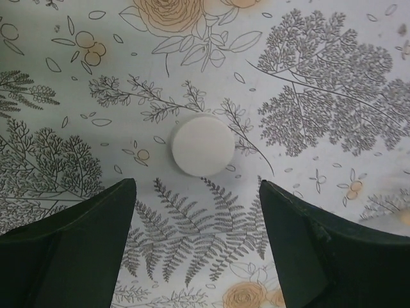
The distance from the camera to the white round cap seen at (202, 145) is 6 inches.
